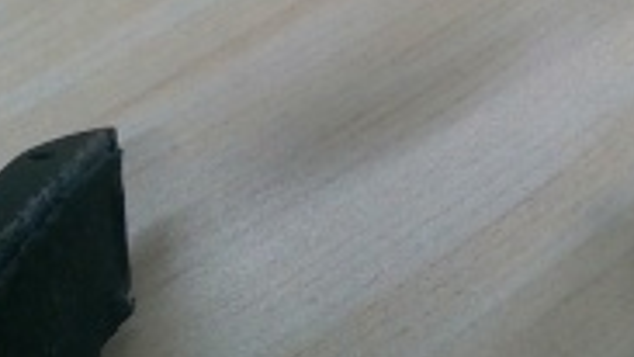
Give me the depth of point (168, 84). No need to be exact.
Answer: 127 millimeters
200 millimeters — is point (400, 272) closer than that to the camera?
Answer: Yes
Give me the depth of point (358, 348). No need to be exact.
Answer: 107 millimeters
